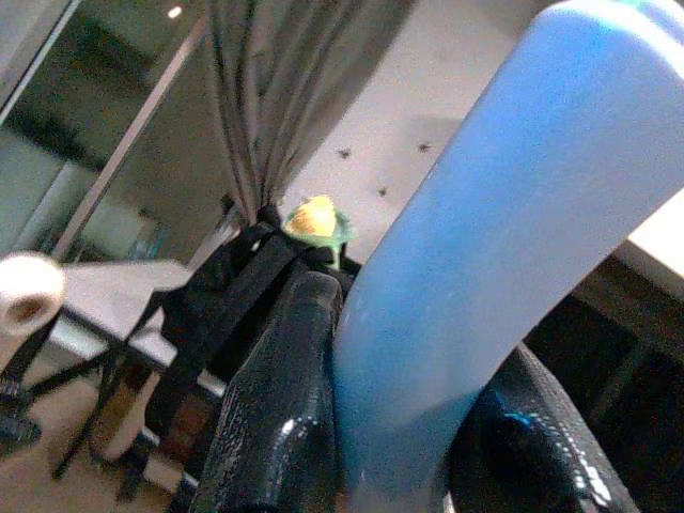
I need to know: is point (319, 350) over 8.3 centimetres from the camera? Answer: no
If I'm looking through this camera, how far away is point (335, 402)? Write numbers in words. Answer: six centimetres
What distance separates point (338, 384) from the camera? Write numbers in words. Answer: six centimetres
